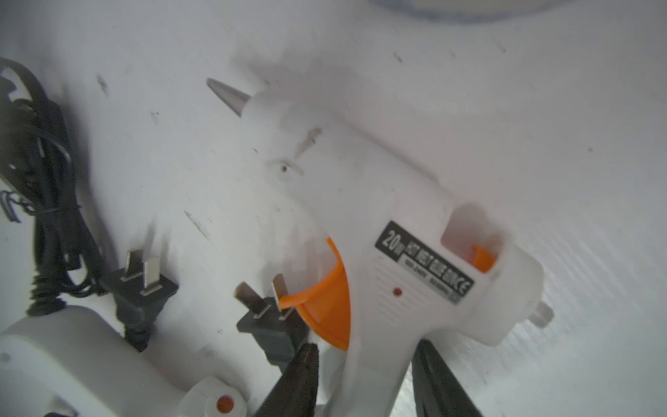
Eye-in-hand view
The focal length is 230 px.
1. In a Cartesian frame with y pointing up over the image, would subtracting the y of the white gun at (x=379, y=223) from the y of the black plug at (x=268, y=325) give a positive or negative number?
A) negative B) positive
A)
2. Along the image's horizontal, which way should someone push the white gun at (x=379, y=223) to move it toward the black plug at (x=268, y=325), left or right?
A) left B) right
A)
